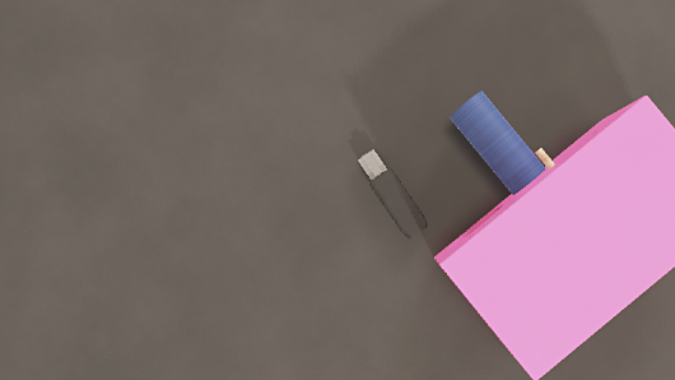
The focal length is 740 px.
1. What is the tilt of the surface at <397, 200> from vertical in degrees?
90
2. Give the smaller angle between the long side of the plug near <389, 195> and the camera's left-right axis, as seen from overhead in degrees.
56
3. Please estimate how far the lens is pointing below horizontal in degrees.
84
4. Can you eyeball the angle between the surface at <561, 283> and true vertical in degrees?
90
